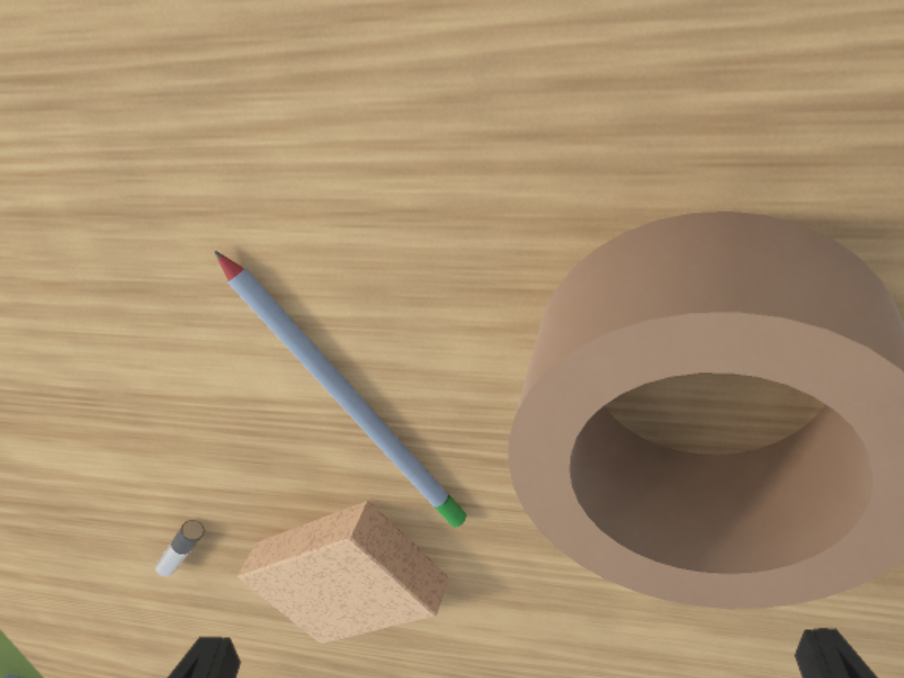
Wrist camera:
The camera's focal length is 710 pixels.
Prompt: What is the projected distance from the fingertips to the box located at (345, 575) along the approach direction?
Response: 11.9 centimeters.

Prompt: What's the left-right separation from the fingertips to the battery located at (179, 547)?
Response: 15.4 centimeters to the left.

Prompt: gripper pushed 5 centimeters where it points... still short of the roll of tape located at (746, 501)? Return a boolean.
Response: True

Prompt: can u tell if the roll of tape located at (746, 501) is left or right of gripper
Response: Right.

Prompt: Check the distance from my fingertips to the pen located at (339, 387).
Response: 15.2 centimeters.

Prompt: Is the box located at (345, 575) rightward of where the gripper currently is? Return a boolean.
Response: False

